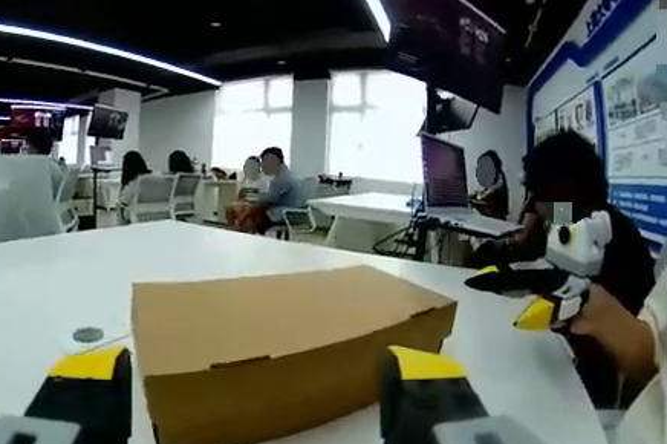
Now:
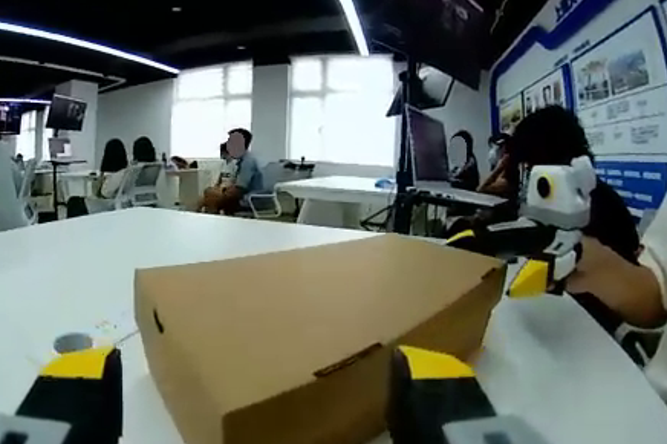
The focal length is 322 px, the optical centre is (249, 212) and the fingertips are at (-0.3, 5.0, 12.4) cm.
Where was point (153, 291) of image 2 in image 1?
[142, 300]
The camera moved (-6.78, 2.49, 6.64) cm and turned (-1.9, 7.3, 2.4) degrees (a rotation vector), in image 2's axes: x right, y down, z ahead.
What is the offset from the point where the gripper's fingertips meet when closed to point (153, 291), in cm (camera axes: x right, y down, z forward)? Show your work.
Match in image 1: (142, 300)
Lens distortion: too large to triangulate
Depth by eye: about 18.8 cm
Right of the camera: about -5.9 cm
Down from the camera: about 4.9 cm
From the fingertips = (right, down, depth) - fingertips = (-5.9, 4.9, 18.8) - (-0.3, 5.0, 12.4) = (-5.6, -0.1, 6.4) cm
Between the fingers? no
